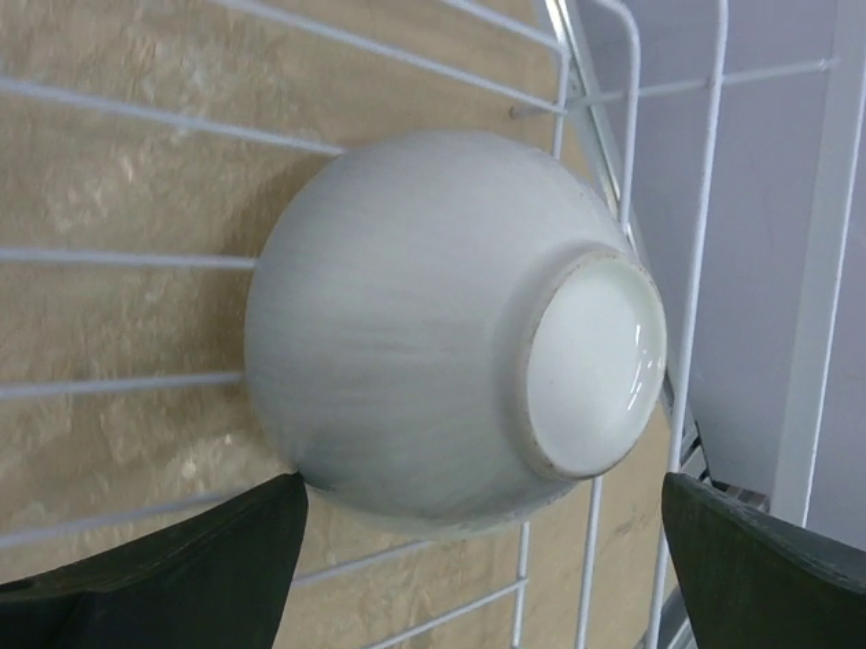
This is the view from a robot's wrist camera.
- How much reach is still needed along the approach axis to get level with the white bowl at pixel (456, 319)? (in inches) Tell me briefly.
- That'd be 0.3 inches.
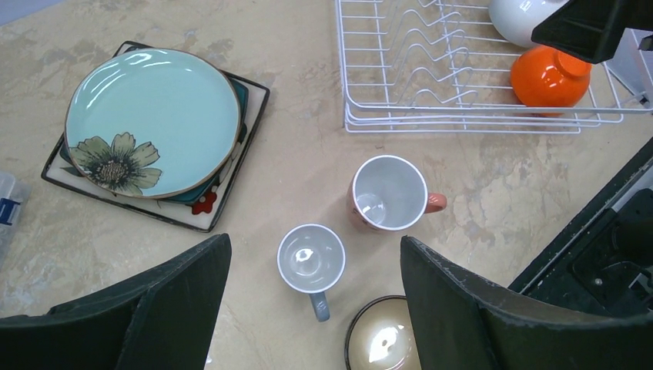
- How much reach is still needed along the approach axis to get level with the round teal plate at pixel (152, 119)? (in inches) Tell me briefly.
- That'd be 10.0 inches.
